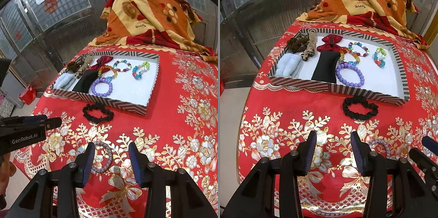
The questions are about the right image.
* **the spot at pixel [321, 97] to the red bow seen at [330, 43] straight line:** 18 centimeters.
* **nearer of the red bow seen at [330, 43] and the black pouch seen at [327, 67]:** The black pouch.
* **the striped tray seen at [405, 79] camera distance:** 20 centimeters.
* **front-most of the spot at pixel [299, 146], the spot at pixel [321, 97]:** The spot at pixel [299, 146].
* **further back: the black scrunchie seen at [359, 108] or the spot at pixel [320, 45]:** The spot at pixel [320, 45].
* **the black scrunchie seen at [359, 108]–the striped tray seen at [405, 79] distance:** 15 centimeters.
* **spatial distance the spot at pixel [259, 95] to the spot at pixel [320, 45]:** 23 centimeters.
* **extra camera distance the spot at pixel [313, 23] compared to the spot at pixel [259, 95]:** 14 centimeters.
